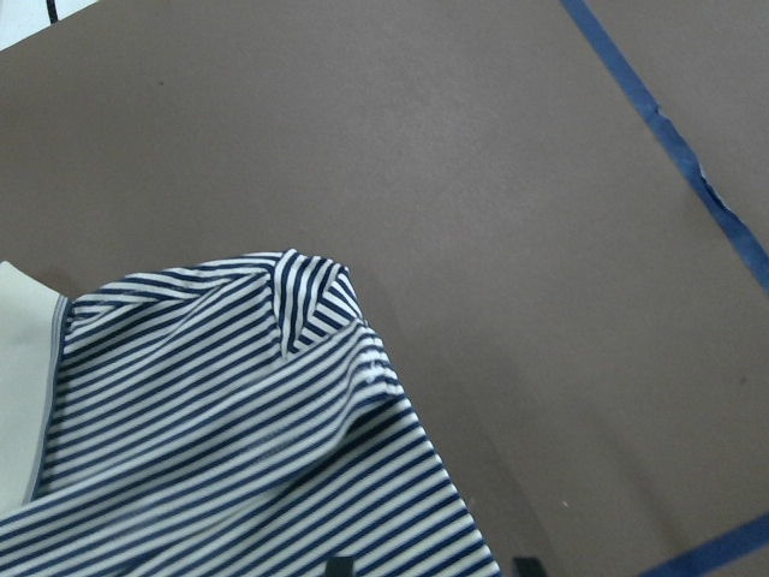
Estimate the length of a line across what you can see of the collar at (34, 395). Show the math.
Physical size: about 10.3 cm
Edge pixels: (34, 280), (34, 495)
Size in pixels = 495 - 280 = 215 px
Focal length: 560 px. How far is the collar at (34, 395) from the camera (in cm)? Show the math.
Depth = focal length * physical size / size in pixels = 560 * 10.3 / 215 = 26.8 cm
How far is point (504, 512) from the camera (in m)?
0.23
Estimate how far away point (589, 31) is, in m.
0.28
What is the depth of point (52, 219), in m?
0.30
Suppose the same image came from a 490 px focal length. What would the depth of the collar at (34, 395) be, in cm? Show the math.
Depth = focal length * physical size / size in pixels = 490 * 10.3 / 215 = 23.5 cm
